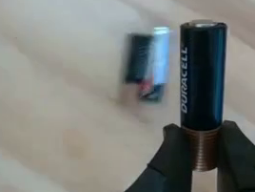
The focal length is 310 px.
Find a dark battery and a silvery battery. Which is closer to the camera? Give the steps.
Dark battery: pixel (204, 67), depth ~ 9.0 cm
Silvery battery: pixel (160, 60), depth ~ 19.6 cm
Comparison: 9.0 < 19.6
Answer: dark battery
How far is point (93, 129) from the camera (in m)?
0.210
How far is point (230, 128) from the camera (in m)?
0.097
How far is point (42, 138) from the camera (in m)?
0.212
